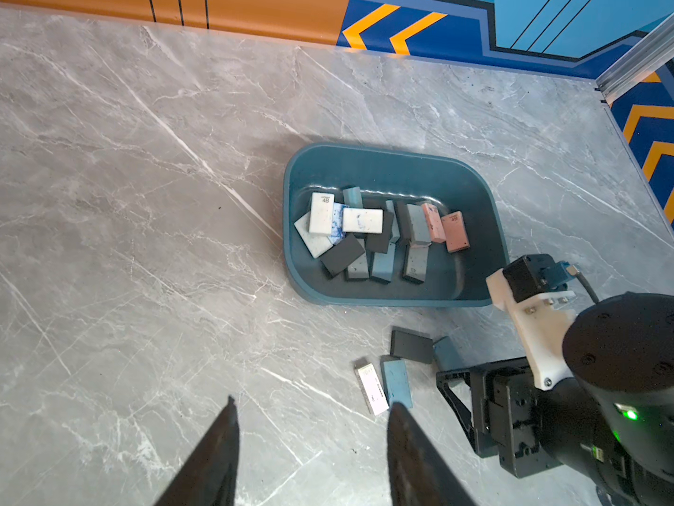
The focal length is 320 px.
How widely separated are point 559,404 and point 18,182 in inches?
20.03

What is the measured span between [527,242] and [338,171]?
0.947ft

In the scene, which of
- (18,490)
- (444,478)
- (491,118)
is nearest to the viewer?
(444,478)

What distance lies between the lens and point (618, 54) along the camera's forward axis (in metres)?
0.651

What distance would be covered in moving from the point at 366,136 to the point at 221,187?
21.1cm

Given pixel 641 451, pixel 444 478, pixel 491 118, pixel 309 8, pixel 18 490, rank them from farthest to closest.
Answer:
pixel 491 118, pixel 309 8, pixel 18 490, pixel 641 451, pixel 444 478

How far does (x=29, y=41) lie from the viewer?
0.345m

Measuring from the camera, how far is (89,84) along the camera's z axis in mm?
350

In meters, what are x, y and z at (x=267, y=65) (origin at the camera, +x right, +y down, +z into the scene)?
(-0.099, -0.249, 0.436)

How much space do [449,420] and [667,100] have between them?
2.323 feet

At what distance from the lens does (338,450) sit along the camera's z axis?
1.009ft

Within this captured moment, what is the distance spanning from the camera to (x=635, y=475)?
192 millimetres

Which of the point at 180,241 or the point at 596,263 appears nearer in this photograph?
the point at 180,241

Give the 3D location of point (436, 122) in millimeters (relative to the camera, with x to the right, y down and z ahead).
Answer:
(151, -189, 493)

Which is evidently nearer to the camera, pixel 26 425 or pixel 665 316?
pixel 665 316

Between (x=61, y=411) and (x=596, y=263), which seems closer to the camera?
(x=61, y=411)

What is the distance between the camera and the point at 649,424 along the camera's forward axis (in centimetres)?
15.1

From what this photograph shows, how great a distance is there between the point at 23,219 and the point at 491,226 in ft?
1.604

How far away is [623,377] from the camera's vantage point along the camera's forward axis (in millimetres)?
157

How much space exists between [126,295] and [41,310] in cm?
6.9

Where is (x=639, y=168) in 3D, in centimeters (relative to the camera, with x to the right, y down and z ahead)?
(55.8, -14.8, 62.3)

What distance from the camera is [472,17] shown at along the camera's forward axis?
20.45 inches

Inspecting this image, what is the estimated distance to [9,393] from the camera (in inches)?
9.73
